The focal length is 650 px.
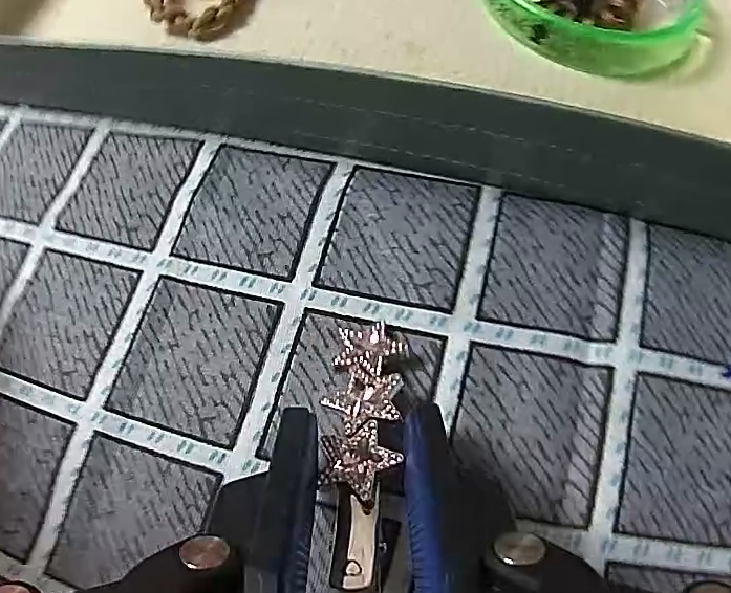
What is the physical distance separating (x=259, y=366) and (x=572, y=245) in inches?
3.17

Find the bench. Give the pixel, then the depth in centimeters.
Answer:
[57,307], 15.8 centimeters

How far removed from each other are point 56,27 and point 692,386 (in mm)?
241

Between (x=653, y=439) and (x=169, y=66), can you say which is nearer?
(x=653, y=439)

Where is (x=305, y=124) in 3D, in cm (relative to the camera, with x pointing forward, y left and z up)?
(16.2, 1.5, 4.4)

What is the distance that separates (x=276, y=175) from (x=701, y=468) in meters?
0.13

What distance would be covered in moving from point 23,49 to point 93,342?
0.09 metres

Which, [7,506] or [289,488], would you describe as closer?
[289,488]

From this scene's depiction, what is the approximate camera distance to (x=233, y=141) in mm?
178

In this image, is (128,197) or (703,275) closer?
(703,275)

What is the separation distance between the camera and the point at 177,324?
0.15m

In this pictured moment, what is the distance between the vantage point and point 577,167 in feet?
0.48

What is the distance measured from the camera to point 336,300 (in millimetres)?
154

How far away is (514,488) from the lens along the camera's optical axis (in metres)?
0.13

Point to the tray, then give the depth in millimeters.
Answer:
(372, 123), 154 millimeters

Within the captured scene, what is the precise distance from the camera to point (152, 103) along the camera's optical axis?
172 millimetres

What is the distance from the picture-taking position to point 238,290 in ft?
0.51

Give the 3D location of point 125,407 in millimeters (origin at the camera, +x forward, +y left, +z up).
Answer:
(145, 57, -27)

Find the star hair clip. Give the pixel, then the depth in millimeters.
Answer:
(366,443), 129 millimeters

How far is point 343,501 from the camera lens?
0.12 metres
